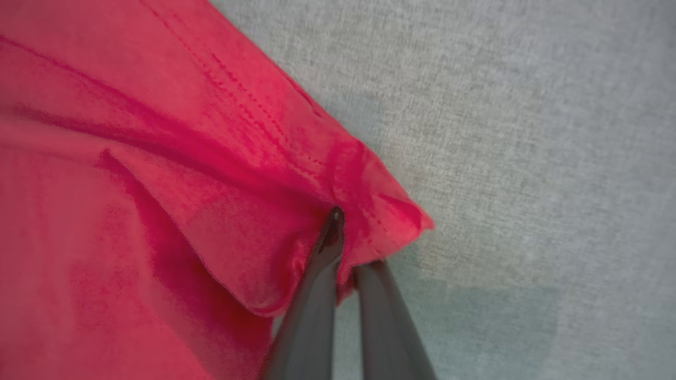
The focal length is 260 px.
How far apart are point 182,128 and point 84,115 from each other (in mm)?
35

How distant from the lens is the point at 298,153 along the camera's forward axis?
7.8 centimetres

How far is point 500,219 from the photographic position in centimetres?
8.9

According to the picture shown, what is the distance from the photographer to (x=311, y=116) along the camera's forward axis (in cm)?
7.8

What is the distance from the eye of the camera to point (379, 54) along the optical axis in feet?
0.26

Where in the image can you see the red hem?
[370, 211]

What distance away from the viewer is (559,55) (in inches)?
3.12

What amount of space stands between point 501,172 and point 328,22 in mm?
73

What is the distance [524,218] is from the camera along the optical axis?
3.52 inches

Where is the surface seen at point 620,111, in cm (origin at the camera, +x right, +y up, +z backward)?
(9.6, 2.6, -8.2)

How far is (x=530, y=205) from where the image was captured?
0.291ft

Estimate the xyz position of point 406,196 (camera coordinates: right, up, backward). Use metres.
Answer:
(0.022, -0.002, -0.080)

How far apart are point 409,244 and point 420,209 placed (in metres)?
0.01

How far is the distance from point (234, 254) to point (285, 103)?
0.05 meters

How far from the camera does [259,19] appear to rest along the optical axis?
0.08m
